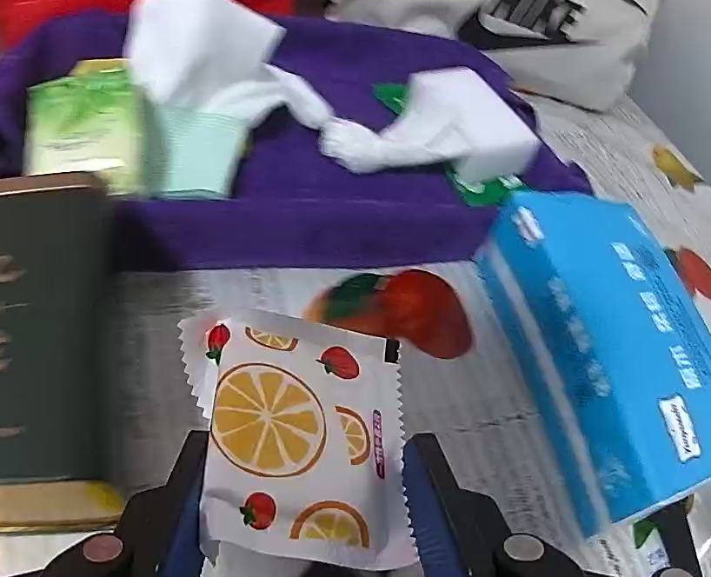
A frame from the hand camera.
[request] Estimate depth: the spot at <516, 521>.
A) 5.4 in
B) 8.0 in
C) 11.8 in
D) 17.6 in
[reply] B
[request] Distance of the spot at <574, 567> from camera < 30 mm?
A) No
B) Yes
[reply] A
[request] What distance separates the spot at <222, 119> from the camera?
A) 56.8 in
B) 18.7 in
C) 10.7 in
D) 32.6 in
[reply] C
